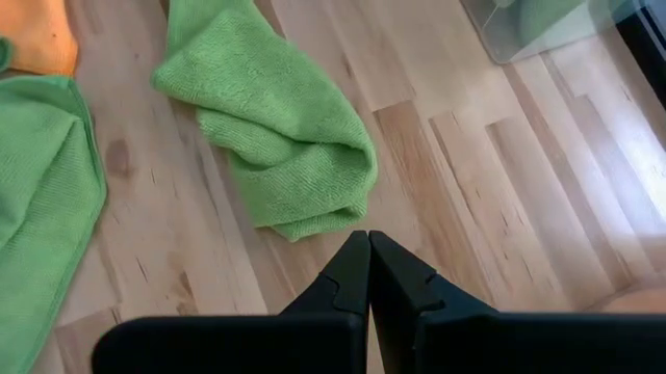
Input: Which of these is closer to the viewer: pixel [365, 142] or pixel [617, 20]?
Output: It's pixel [365, 142].
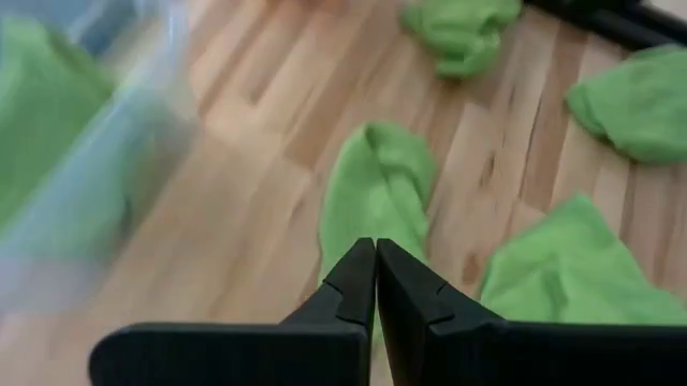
Input: Which of these is closer to the viewer: pixel [332, 115] or pixel [172, 296]?
Output: It's pixel [172, 296].
